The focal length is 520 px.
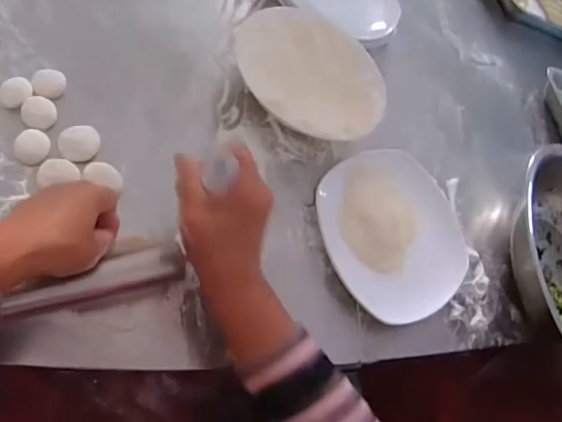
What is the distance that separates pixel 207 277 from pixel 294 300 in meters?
0.136

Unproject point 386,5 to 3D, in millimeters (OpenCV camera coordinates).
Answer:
(160, -272, 662)

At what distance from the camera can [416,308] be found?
533mm

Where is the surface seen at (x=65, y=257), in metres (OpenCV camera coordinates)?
(-0.141, 0.031, 0.318)

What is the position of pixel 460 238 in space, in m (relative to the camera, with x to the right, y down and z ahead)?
(0.213, 0.031, 0.579)

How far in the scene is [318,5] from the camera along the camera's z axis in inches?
23.51

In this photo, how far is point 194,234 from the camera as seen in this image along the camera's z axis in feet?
1.210

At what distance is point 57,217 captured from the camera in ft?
1.035

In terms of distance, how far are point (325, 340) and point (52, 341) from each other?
9.93 inches

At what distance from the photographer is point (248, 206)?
0.373 m

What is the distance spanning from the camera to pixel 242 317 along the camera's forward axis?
382 mm

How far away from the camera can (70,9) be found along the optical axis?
521mm

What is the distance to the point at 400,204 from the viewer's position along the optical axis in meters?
0.562

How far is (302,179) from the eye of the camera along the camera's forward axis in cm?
54.3
